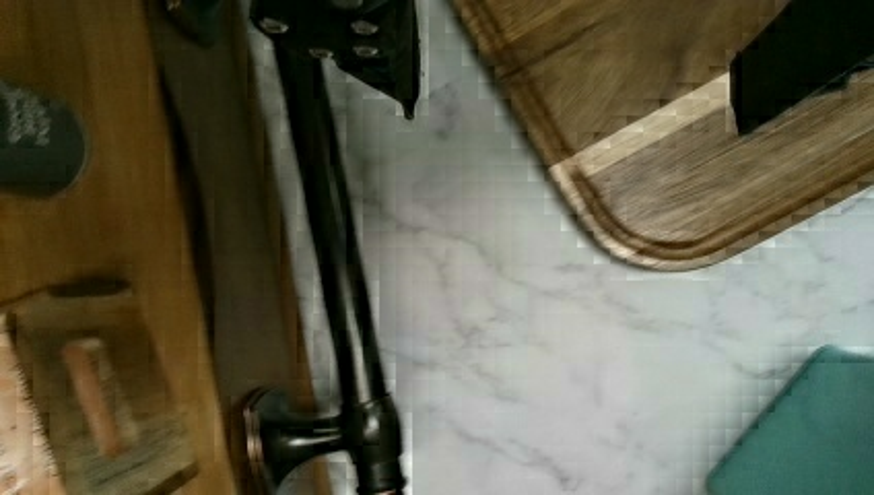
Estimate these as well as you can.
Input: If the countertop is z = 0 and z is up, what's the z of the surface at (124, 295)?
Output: ~0.135 meters
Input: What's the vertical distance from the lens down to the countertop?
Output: ~0.369 meters
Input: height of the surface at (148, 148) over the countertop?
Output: ~0.125 meters
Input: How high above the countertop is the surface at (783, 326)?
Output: ~0.000 meters
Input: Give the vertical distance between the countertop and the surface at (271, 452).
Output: ~0.095 meters
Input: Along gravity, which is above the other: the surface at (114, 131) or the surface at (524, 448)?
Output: the surface at (114, 131)
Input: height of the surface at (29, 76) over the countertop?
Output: ~0.129 meters
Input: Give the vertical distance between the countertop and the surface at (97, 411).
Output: ~0.171 meters
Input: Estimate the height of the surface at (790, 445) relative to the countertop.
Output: ~0.035 meters
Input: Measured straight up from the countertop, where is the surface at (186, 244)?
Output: ~0.124 meters
